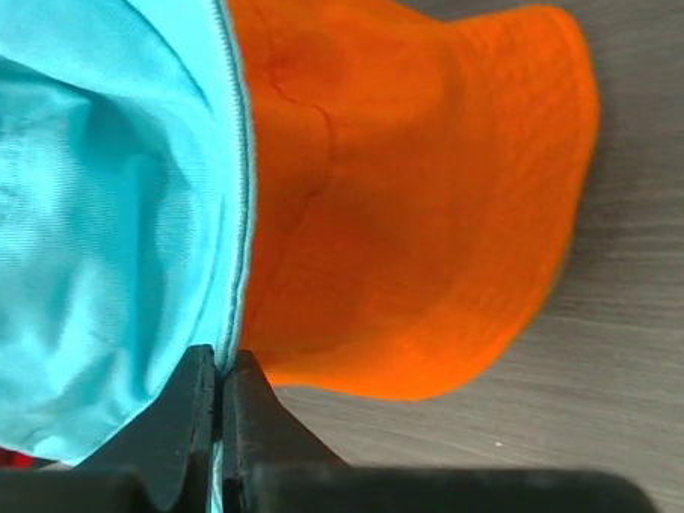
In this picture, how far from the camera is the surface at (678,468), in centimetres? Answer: 29.7 cm.
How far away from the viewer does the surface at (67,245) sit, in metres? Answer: Roughly 0.153 m.
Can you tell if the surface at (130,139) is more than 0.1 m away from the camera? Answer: Yep.
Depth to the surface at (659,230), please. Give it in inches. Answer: Somewhere near 12.3 in.
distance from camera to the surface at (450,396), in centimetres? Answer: It's 36.7 cm away.
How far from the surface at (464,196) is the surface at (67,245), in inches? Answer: roughly 5.3 in
